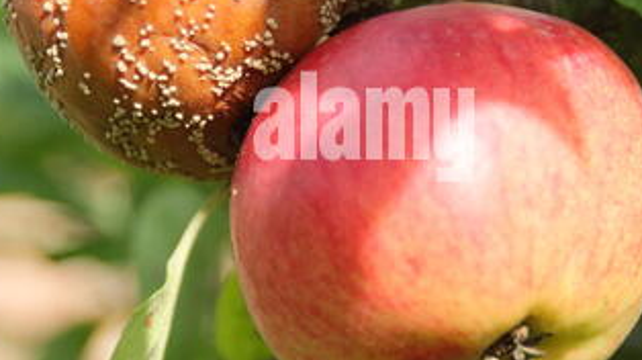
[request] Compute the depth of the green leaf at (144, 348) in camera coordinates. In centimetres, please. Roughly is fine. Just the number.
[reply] 32
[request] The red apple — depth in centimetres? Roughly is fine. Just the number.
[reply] 29
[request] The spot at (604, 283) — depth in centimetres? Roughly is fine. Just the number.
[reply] 30
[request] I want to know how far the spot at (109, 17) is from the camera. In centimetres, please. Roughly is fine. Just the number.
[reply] 32
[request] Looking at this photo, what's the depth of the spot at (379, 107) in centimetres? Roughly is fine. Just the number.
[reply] 30
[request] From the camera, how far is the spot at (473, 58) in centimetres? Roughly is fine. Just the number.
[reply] 30
